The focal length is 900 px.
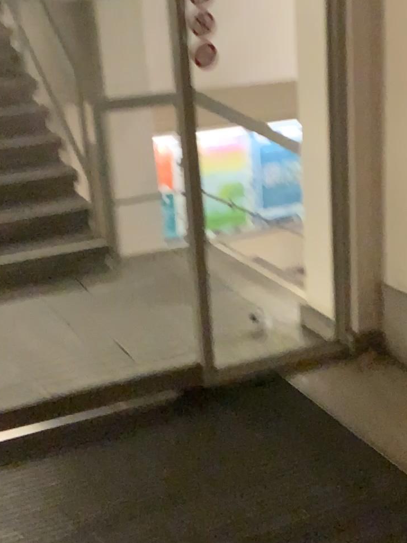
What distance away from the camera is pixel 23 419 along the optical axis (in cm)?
350

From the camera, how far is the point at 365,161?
3.50 m

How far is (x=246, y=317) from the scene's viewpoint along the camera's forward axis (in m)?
4.18

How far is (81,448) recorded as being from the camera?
3.24 meters

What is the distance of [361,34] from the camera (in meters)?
3.38

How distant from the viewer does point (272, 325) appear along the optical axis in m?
4.09

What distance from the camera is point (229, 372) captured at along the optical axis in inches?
145

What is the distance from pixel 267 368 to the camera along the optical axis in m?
3.73

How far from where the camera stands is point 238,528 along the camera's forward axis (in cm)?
266
